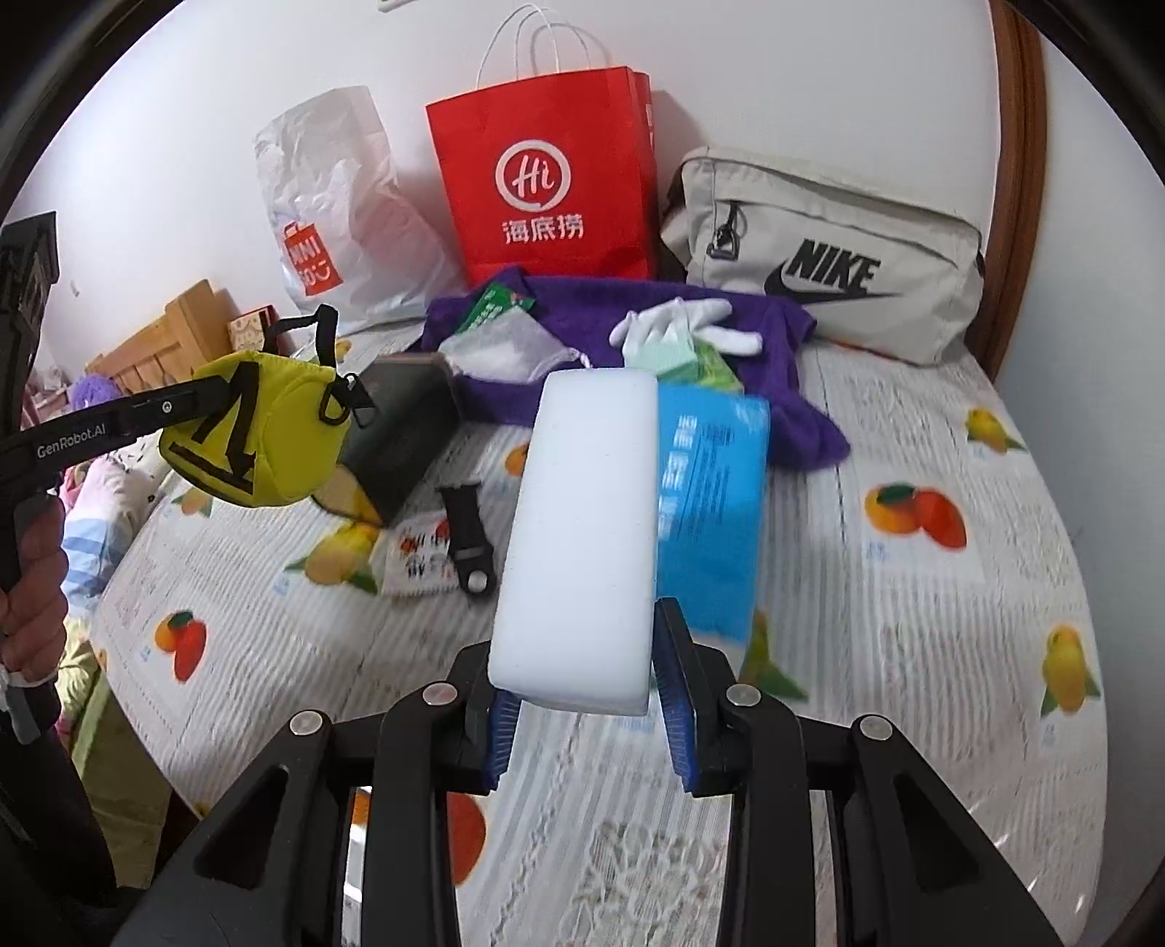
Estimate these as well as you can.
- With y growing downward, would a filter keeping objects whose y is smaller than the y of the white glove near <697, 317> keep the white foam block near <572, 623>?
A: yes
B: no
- B: no
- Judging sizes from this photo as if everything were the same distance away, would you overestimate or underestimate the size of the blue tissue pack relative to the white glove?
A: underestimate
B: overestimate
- B: overestimate
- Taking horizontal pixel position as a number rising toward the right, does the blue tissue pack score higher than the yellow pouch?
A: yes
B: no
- A: yes
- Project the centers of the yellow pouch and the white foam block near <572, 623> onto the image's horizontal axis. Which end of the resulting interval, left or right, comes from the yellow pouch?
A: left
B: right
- A: left
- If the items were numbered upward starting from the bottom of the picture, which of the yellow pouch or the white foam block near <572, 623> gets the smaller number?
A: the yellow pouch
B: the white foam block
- B: the white foam block
